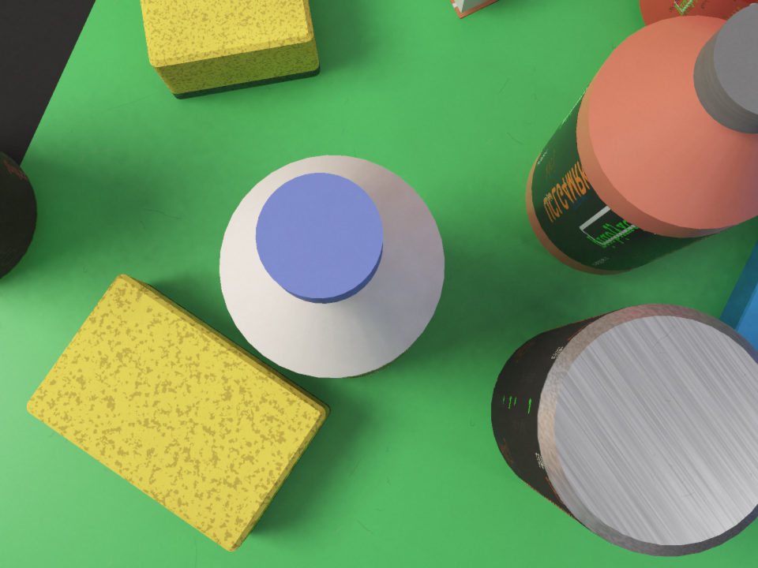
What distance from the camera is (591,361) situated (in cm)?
23.4

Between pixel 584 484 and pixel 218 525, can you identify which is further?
pixel 218 525

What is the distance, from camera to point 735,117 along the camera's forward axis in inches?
7.98

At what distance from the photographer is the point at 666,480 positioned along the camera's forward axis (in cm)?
23.0

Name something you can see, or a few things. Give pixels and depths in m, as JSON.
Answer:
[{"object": "can", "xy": [637, 426], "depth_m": 0.232}]

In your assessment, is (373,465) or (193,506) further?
(373,465)

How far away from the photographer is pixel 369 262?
0.612 feet

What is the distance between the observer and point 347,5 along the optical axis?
0.363 meters

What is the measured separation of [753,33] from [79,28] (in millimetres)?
287

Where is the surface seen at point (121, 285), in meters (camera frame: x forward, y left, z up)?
(0.314, 0.101, 0.000)

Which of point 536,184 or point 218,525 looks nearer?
point 218,525

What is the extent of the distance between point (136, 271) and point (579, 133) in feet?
0.651

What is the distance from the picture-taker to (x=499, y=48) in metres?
0.361

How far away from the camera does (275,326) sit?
0.219 metres

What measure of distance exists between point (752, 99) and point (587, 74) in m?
0.169

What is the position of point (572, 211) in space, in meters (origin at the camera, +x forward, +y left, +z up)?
(0.289, -0.070, 0.026)

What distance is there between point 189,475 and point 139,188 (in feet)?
0.426

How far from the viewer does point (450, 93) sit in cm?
35.8
